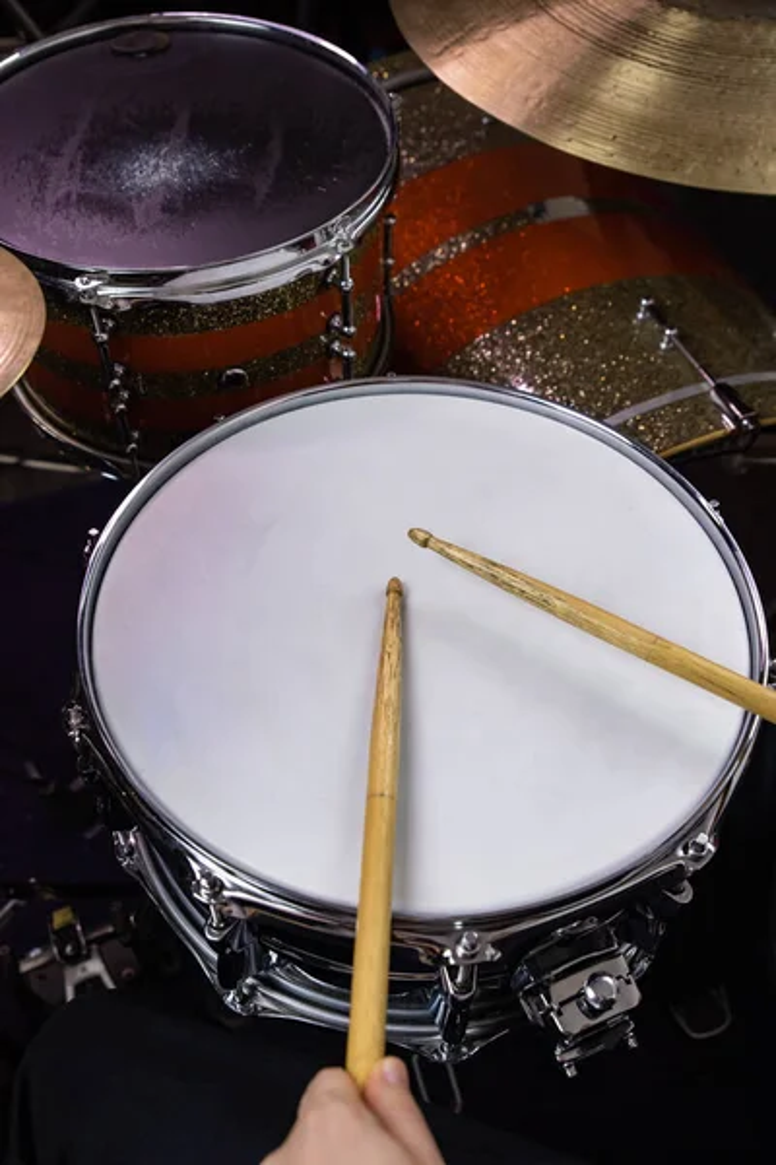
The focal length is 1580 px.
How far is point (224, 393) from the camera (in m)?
1.170
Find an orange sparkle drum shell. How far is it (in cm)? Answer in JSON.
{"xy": [204, 356], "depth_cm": 113.2}
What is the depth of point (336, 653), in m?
0.904
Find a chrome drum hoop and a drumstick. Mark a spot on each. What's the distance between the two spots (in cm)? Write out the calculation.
Chrome drum hoop: pixel (439, 927), depth ≈ 81.5 cm
Drumstick: pixel (377, 855), depth ≈ 77.2 cm
Difference across the image ≈ 5.5 cm
Depth difference = 81.5 − 77.2 = 4.3 cm
Distance = √(difference across the image² + depth difference²) = √(5.5² + 4.3²) = 7.0 cm
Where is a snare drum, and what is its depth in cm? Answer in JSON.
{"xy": [484, 711], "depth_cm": 88.2}
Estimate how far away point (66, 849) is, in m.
1.339
